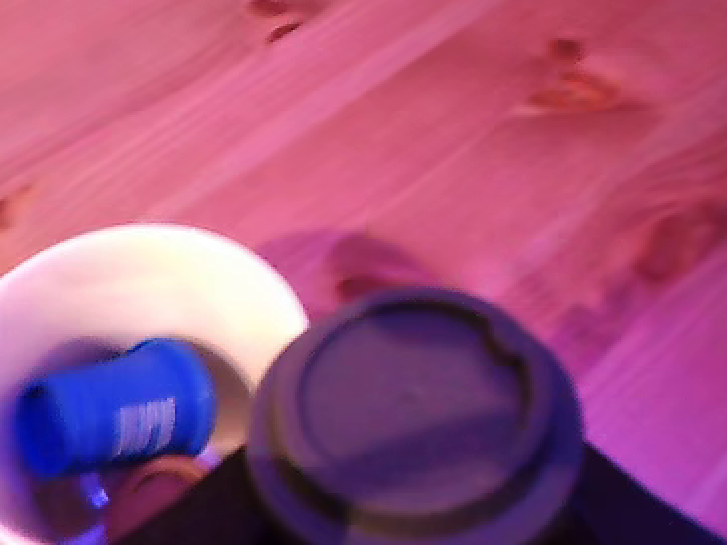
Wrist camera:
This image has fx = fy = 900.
Is the point at (604, 8) located more distant from the camera compared to the point at (484, 524)? Answer yes or no.
Answer: Yes.
please estimate depth for the point near (411, 424)
(in mm)
Answer: Approximately 87 millimeters.
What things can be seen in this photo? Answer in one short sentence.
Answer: There is a white bowl holding a blue capsule-like object and other items, a round dark object in front, and a wooden surface.
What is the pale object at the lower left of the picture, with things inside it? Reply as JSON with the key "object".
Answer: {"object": "white bowl"}
How far is the blue capsule near (116, 406) from where the picture was taken (mm)?
Answer: Approximately 226 millimeters.
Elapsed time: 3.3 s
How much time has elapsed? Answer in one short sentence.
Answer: The elapsed time is 3.3 s.
Is distance camera to the point at (283, 180) smaller than 700 millimeters? Answer yes or no.
Answer: Yes.
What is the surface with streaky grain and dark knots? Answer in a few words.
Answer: A wooden surface
